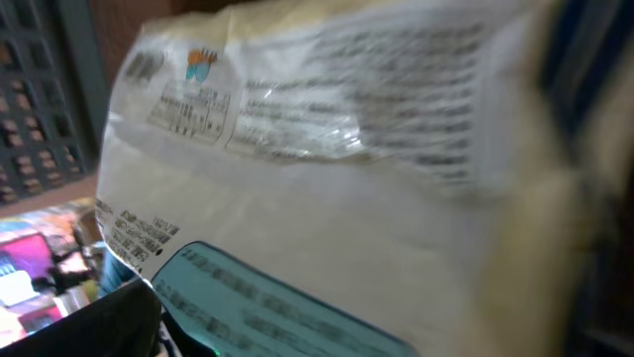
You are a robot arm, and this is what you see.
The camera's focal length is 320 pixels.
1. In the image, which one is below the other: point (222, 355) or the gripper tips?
Point (222, 355)
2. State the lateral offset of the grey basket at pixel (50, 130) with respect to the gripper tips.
Left by 0.287 m
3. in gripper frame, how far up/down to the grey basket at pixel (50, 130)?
Down by 0.025 m
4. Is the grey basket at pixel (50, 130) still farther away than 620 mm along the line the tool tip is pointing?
No
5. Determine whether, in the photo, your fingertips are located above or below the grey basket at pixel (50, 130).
Below
